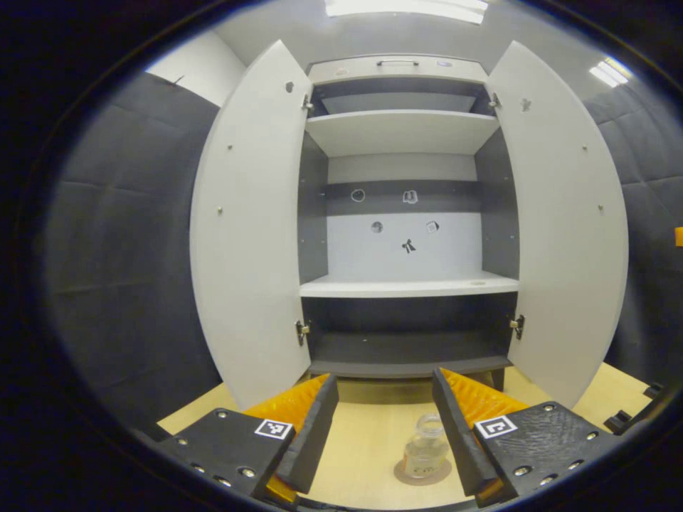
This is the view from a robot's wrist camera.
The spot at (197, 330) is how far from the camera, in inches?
That's 38.1 in.
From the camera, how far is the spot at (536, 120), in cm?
Approximately 22.0 cm.
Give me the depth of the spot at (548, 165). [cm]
That's 23.0 cm.
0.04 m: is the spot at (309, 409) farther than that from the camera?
Yes.
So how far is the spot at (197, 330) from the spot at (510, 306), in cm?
Around 132.8 cm.
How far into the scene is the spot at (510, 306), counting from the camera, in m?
Estimated at 0.411 m.
